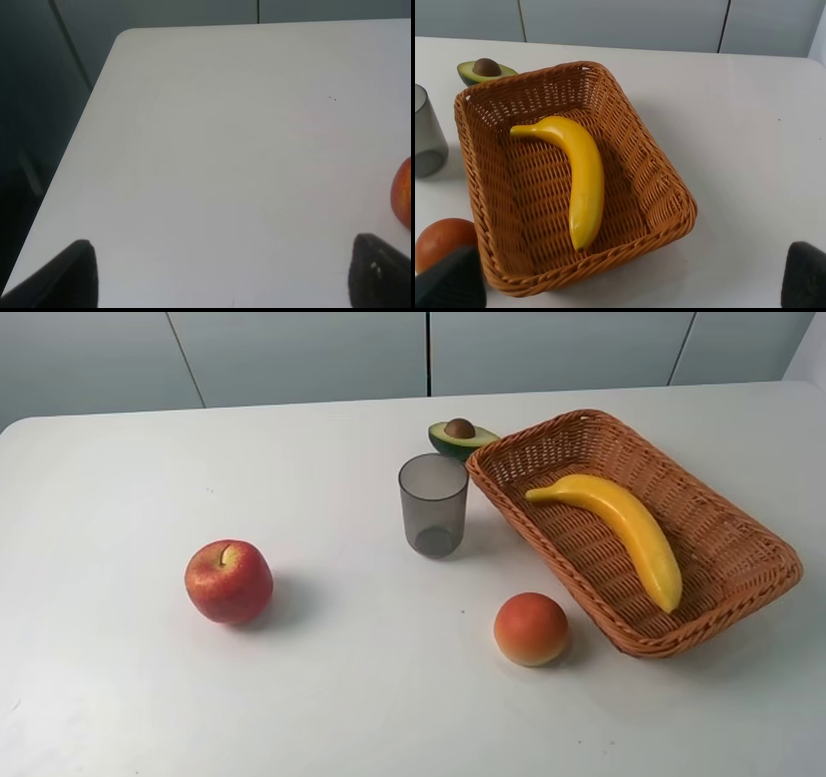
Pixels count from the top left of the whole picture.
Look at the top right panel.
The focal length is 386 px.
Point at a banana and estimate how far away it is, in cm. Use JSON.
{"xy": [579, 174], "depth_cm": 42.2}
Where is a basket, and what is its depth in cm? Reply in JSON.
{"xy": [661, 186], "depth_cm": 41.0}
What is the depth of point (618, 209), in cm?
43.6
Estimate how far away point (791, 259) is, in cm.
11.3
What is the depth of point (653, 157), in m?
0.422
